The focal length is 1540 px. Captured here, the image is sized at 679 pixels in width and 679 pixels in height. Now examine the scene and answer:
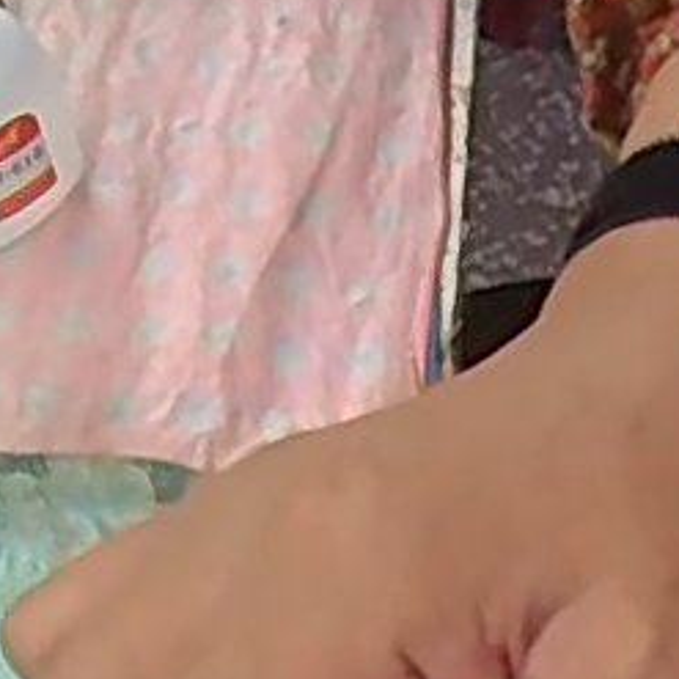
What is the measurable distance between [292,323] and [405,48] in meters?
0.098

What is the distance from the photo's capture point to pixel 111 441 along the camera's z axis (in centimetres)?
37.0

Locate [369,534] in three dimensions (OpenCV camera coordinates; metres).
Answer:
(0.004, 0.027, 0.220)

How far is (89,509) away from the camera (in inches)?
13.38

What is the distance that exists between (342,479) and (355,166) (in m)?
0.203

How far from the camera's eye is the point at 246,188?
1.334ft

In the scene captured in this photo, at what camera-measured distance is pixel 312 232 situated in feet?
1.322

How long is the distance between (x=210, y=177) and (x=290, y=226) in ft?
0.088

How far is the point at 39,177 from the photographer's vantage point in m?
0.388

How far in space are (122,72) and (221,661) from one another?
240 millimetres

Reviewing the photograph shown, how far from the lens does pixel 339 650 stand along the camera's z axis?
21.7 cm

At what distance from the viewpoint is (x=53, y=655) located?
0.812 feet

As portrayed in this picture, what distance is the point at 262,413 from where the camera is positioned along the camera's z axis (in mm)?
374

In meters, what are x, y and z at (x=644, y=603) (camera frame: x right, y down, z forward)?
(0.042, 0.036, 0.225)

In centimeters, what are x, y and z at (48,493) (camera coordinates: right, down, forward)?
(-6.4, 3.4, 33.8)

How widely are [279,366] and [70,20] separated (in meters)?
0.130

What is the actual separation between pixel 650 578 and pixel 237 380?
16.8 cm

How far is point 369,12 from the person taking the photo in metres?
0.439
